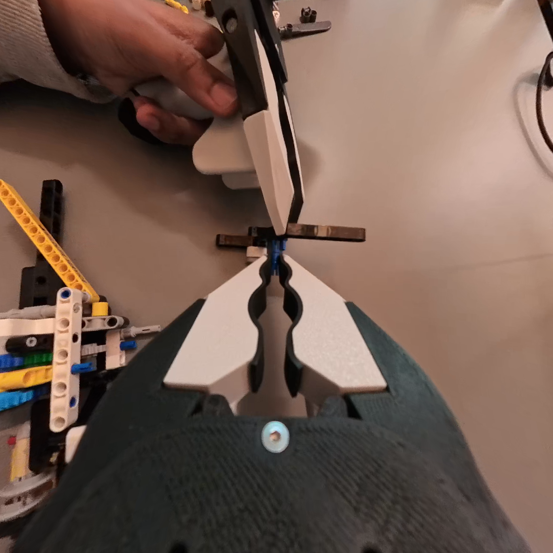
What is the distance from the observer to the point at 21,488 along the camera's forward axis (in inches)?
4.10

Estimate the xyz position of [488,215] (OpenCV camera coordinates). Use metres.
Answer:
(0.196, -0.057, 0.215)

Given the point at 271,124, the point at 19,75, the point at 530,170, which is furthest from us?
the point at 530,170

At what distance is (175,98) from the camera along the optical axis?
0.506 feet

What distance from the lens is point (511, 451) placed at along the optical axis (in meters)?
0.171

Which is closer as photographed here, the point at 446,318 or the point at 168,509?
the point at 168,509

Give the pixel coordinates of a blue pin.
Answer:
(276, 254)

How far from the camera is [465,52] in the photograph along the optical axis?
10.16 inches

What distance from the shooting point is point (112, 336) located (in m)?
0.153

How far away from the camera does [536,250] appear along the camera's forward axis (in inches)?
8.34

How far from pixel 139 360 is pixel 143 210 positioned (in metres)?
0.149

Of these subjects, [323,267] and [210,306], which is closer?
[210,306]

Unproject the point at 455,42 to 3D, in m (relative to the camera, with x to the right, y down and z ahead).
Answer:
(0.200, -0.262, 0.260)

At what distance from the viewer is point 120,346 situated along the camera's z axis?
15.3 cm

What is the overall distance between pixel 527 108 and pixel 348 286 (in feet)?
0.952

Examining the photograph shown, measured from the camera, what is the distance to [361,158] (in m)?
0.214

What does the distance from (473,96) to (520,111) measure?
5.4 centimetres

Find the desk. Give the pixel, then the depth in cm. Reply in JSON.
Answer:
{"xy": [419, 179], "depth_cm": 21.6}

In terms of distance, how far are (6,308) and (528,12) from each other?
613 millimetres
